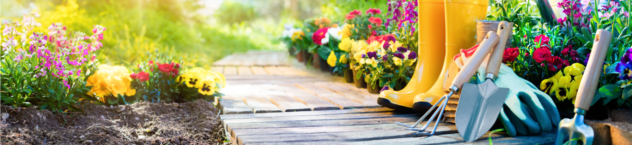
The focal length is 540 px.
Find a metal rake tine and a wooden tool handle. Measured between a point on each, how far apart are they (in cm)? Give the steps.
Metal rake tine: at (422, 116), depth ≈ 111.5 cm
Wooden tool handle: at (592, 69), depth ≈ 95.1 cm
Difference in the image plane ≈ 28.7 cm
Depth difference = 111.5 − 95.1 = 16.4 cm
Distance = √(difference in the image plane² + depth difference²) = √(28.7² + 16.4²) = 33.1 cm
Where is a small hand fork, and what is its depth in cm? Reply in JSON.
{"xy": [458, 82], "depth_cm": 110.3}
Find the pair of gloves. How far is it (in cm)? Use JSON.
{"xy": [522, 104], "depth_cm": 111.4}
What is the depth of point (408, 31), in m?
1.613
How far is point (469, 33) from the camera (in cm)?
130.9
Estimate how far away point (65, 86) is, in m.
1.282
